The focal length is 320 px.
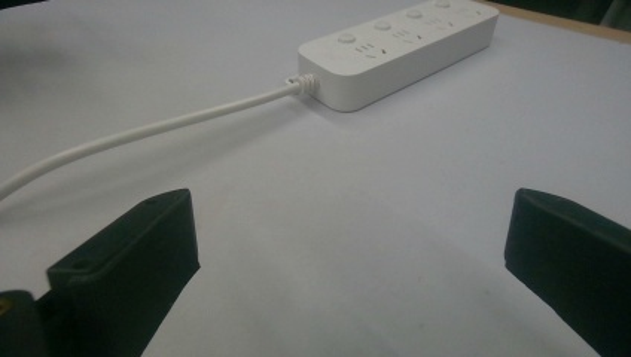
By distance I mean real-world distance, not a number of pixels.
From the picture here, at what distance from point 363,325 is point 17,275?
16.8 centimetres

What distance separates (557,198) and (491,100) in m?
0.204

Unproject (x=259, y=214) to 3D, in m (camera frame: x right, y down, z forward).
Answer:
(-0.031, 0.021, 0.181)

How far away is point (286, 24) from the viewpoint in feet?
1.237

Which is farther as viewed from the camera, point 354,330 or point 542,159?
point 542,159

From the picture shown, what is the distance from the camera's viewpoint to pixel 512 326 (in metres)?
0.135

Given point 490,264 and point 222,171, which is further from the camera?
point 222,171

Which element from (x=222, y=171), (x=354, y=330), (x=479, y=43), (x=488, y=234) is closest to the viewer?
(x=354, y=330)

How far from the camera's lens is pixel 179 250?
78mm

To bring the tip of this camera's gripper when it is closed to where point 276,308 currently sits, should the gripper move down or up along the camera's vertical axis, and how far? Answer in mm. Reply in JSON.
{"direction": "down", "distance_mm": 51}

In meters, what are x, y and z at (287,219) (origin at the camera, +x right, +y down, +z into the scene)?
(-0.015, 0.023, 0.178)

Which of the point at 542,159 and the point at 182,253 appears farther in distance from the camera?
the point at 542,159

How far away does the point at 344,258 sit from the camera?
6.32 inches

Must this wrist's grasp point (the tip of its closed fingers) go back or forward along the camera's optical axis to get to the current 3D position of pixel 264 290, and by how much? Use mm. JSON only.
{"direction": "forward", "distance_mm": 37}

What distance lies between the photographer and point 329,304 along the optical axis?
144mm

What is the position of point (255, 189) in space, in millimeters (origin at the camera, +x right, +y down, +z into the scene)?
(-36, 7, 194)

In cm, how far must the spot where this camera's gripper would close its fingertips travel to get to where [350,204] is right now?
7.3

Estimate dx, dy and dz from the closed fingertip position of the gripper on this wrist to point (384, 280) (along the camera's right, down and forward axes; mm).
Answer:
(24, 41, 39)

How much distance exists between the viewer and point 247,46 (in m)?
0.337

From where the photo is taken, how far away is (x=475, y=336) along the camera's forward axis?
13.3cm

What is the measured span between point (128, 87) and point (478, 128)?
11.47 inches

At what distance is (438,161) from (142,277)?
18.5 cm

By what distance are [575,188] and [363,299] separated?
14.7 cm

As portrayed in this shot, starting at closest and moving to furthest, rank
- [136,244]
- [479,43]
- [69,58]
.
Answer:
[136,244], [479,43], [69,58]

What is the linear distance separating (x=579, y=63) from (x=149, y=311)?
383 mm

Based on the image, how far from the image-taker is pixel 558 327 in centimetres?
13.4

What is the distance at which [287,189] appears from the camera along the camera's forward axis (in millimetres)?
194
